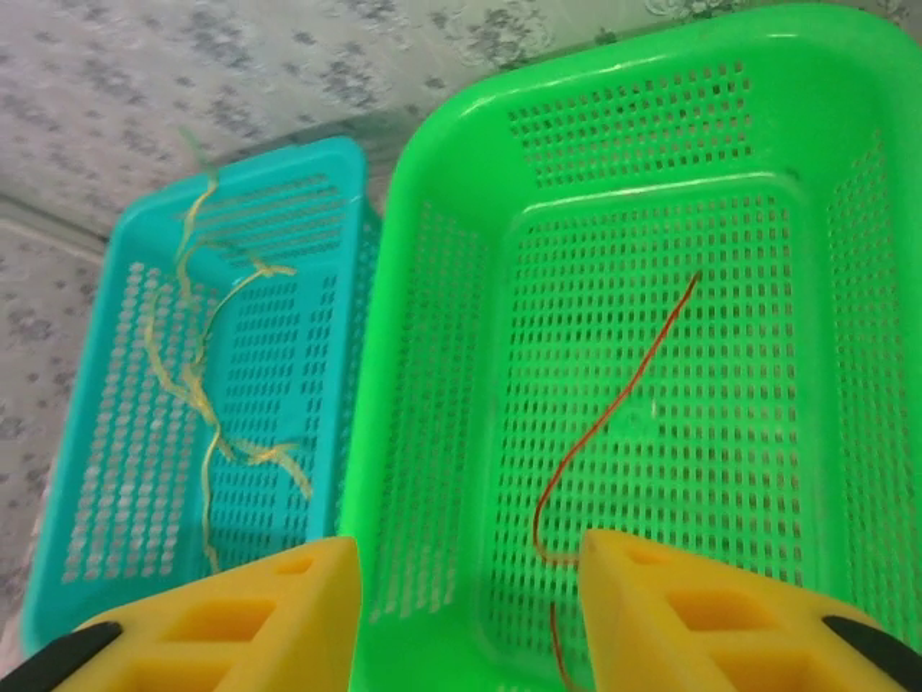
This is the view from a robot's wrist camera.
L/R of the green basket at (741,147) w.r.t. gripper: Right
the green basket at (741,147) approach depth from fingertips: 26.7 cm
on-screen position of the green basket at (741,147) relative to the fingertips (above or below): Above
